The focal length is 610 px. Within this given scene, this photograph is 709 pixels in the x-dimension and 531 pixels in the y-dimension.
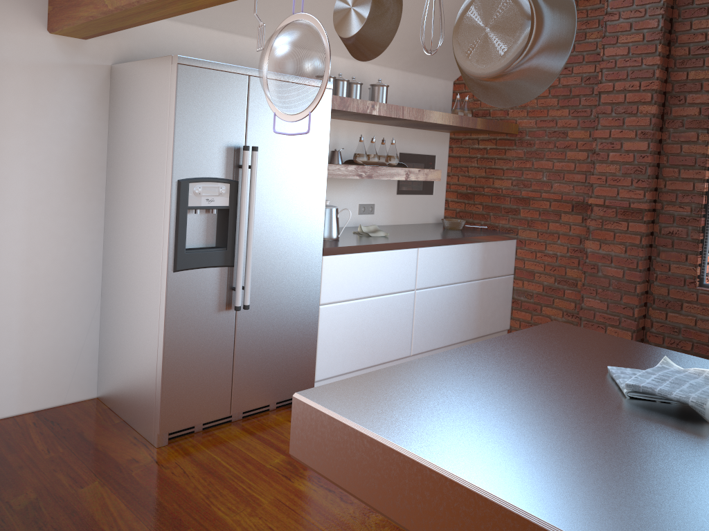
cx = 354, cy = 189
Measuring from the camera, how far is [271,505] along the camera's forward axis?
93.2 inches

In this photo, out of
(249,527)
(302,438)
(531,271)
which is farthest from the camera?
(531,271)

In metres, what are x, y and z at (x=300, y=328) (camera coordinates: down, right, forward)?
(0.75, -0.29, 3.26)

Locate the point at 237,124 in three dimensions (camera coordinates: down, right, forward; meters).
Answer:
(-0.31, -0.56, 2.89)

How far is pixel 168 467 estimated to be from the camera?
2.60 meters

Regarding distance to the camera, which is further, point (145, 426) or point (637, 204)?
point (637, 204)

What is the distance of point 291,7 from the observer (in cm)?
363

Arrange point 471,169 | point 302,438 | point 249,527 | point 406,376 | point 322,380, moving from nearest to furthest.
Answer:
point 302,438 < point 406,376 < point 249,527 < point 322,380 < point 471,169

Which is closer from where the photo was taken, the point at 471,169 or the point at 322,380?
the point at 322,380

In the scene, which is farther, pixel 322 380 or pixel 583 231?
pixel 583 231

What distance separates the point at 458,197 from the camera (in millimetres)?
5120

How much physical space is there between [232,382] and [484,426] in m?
2.14

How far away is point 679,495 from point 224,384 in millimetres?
2396

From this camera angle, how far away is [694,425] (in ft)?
3.79

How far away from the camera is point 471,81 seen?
113 cm

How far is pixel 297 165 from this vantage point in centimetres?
316

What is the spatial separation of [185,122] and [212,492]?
154 cm

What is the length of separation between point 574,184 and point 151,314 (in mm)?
3046

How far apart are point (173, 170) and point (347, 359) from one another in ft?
5.15

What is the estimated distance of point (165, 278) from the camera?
2713mm

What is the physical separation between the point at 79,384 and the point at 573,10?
3.13 meters

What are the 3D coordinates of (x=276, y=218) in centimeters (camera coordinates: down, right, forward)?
(15, -40, 310)

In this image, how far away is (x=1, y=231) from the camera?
9.46 feet
